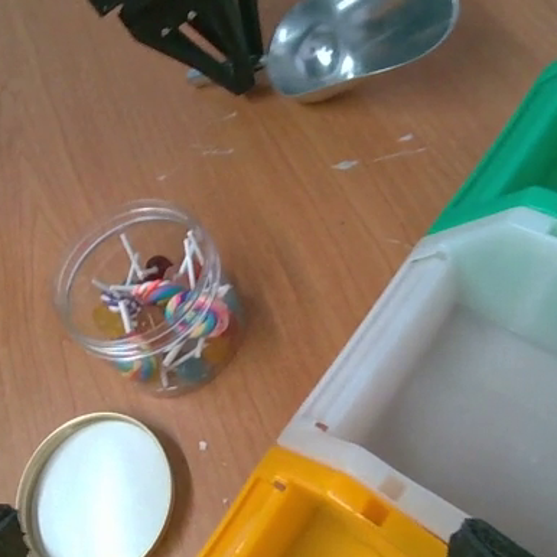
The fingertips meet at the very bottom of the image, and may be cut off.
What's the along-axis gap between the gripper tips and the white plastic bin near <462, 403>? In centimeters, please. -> ~15.3 centimeters.
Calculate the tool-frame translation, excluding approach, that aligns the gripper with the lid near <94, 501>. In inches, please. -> 3.0 inches left and 5.0 inches down.
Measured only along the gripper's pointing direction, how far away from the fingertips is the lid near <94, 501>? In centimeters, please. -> ~15.4 centimeters.
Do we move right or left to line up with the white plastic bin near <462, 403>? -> Right.
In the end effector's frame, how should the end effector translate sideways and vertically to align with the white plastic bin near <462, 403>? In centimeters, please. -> 10.1 centimeters right and 6.5 centimeters down.
